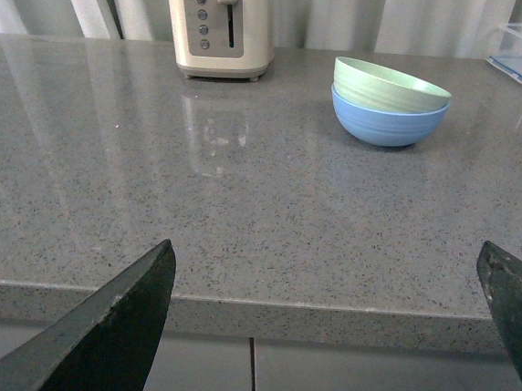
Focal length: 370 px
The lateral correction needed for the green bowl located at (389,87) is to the right.
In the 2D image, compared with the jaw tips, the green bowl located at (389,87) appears higher.
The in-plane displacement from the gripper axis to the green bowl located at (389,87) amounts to 9.2 centimetres right and 3.5 centimetres down.
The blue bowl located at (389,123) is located 30.0 centimetres from the end effector's fingertips.
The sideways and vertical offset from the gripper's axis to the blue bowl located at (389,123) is 9.5 centimetres right and 7.0 centimetres down.
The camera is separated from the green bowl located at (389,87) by 36.7 centimetres.
